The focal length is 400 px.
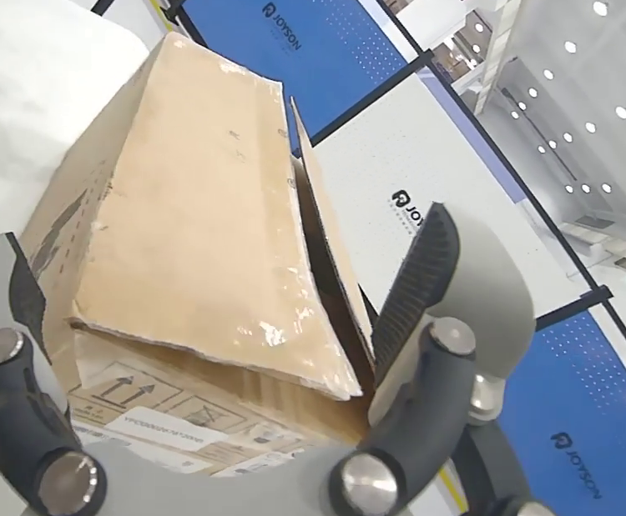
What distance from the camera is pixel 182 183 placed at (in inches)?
8.08

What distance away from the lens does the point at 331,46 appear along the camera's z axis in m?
2.38

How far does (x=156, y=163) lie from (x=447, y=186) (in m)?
2.30

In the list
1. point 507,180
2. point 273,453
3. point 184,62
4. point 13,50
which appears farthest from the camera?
point 507,180

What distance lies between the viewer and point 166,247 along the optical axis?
17.5 centimetres

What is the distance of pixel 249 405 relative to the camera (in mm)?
184

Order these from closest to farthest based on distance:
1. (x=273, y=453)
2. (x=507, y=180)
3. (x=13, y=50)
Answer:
(x=273, y=453), (x=13, y=50), (x=507, y=180)

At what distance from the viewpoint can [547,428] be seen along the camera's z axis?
236.3cm

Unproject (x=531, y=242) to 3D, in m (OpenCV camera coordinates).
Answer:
(1.086, -0.062, 2.247)

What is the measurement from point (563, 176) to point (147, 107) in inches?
351.70

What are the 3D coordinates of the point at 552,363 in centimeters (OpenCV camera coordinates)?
(117.2, 53.3, 230.6)

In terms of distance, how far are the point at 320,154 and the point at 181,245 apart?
7.992 feet

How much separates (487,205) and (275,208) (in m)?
2.25

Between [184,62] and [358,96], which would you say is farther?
[358,96]

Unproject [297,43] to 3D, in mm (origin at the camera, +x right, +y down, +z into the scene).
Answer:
(-88, -1323, 2433)

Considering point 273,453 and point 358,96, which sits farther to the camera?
point 358,96

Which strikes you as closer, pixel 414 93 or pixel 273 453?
pixel 273 453

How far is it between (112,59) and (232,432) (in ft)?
1.76

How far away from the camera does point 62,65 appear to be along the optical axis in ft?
1.37

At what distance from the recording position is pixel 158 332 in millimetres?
150

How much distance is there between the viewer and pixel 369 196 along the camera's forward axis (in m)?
2.49

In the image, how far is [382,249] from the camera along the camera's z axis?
251.3 centimetres

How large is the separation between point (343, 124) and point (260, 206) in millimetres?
2352
